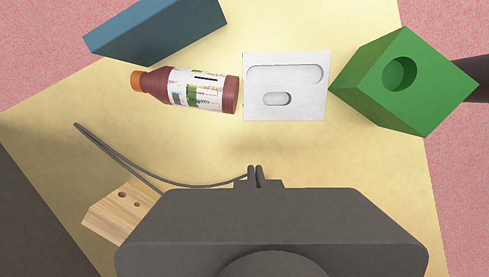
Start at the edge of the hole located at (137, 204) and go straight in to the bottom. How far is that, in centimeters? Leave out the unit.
0.9
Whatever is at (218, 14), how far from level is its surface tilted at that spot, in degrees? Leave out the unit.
90
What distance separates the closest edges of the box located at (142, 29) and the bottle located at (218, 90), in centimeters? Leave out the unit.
0.7
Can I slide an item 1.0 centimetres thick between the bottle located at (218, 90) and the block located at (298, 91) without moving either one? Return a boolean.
false
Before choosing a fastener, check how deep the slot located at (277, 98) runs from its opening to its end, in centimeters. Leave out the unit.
2.2
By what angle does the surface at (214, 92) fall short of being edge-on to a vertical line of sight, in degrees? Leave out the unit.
89
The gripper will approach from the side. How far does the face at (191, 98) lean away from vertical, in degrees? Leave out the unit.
65
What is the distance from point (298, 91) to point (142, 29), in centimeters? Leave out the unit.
19.6
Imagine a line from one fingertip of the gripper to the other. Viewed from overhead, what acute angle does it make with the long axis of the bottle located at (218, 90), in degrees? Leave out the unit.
9
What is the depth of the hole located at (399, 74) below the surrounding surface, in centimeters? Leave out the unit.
1.6
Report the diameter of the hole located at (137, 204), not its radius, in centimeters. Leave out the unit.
1.0
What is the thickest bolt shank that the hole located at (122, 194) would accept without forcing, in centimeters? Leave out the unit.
1.3
